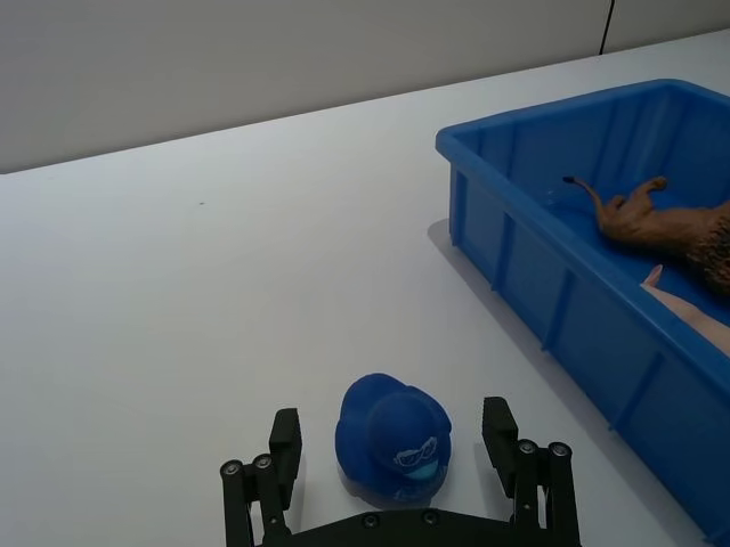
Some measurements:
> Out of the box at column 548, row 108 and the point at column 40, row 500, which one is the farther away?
box at column 548, row 108
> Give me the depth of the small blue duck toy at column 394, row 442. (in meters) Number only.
0.154
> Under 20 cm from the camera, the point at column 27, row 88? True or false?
False
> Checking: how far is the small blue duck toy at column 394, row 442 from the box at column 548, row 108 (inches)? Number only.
8.1
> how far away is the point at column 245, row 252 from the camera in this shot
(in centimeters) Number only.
28.2
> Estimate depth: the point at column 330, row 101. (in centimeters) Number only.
46.5
